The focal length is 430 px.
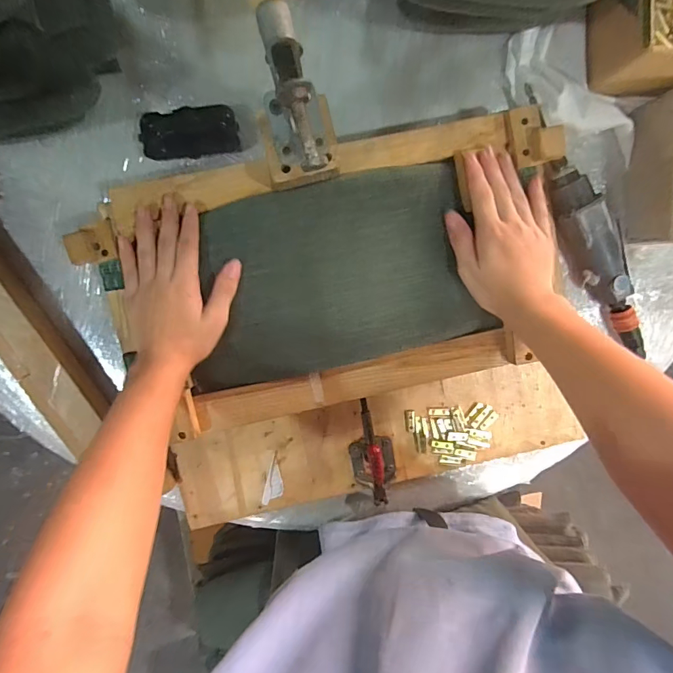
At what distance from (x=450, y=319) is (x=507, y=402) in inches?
6.37

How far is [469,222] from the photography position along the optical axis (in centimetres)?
46.4

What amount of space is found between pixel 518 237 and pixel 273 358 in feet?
0.946

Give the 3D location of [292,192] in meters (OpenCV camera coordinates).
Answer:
(-0.047, -0.155, 0.458)

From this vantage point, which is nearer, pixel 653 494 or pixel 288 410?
pixel 653 494

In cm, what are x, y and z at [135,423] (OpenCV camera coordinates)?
(-17.9, 7.7, 37.9)

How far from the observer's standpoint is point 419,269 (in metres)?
0.472

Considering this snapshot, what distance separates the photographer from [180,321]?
0.438m

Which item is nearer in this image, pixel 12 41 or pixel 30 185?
pixel 12 41

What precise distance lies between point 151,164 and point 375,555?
1.663 feet

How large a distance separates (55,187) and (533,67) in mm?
592

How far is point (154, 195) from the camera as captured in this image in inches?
18.18

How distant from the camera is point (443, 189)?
47.1 centimetres

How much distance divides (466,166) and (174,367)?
370mm

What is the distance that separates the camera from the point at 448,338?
492 millimetres

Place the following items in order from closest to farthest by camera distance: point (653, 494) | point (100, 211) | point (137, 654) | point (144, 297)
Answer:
point (653, 494) < point (144, 297) < point (100, 211) < point (137, 654)

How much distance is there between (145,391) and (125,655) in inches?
7.96

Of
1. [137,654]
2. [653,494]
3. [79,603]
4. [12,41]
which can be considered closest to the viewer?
[79,603]

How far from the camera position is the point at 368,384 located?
0.507 metres

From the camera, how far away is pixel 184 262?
0.452m

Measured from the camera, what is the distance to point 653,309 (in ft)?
1.861

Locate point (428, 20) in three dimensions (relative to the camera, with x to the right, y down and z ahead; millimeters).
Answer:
(101, -350, 472)

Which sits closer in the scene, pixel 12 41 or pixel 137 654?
pixel 12 41
